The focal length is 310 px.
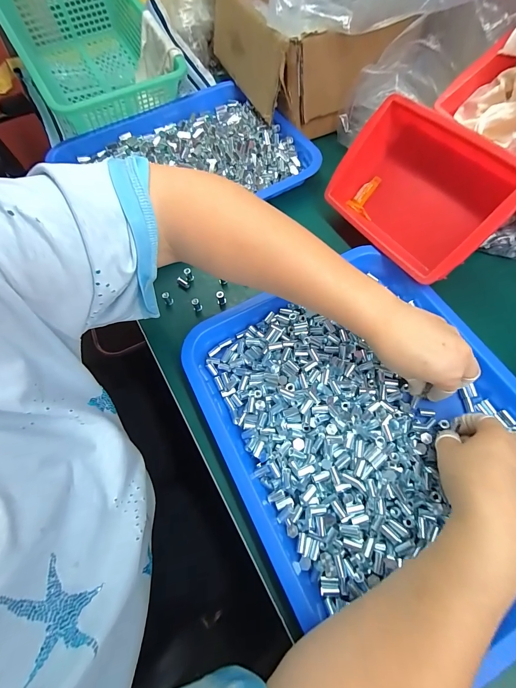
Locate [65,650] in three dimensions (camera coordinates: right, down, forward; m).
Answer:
(-0.122, 0.194, 0.195)

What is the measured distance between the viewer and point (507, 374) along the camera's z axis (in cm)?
32.9

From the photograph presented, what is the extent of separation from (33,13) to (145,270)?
77.8cm

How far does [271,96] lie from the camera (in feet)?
1.564

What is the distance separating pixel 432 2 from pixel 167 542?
0.773m

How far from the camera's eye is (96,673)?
0.215 m

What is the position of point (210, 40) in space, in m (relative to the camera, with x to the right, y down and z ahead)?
(-0.101, -0.637, 0.649)

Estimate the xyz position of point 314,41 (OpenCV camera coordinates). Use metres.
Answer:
(0.077, -0.415, 0.424)

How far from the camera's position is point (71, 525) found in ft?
0.854

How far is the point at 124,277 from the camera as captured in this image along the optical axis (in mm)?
248

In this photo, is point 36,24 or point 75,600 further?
point 36,24

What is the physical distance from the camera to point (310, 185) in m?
0.488

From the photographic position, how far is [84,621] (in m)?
0.221

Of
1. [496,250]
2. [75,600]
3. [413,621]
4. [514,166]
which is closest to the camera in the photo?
[413,621]

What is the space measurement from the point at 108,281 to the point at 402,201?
0.392 meters

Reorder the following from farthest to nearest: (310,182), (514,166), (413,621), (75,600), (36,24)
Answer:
(36,24), (310,182), (514,166), (75,600), (413,621)

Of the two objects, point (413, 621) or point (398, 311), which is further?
point (398, 311)

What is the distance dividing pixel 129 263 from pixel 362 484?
0.941ft

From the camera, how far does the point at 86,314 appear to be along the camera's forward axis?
27.2 cm

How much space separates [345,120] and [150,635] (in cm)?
77.9

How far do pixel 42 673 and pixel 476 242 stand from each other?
0.485m

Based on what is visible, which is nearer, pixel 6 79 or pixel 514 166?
pixel 514 166

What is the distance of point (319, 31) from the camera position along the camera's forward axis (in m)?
0.421
